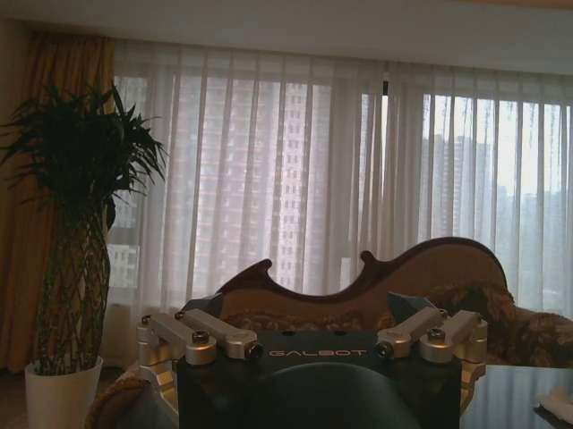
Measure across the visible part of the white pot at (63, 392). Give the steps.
Physical size ≈ 30.9 cm
Edge pixels: (26, 392), (95, 392)
Apparent size = 95 − 26 = 69 px
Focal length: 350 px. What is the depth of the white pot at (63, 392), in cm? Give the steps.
Distance = focal length × physical size ÷ apparent size = 350 × 30.9 ÷ 69 = 156.7 cm
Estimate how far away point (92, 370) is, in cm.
172.6
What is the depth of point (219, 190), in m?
2.540
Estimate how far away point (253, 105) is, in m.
2.584
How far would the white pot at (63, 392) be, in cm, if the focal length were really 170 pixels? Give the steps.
Distance = focal length × physical size ÷ apparent size = 170 × 30.9 ÷ 69 = 76.1 cm
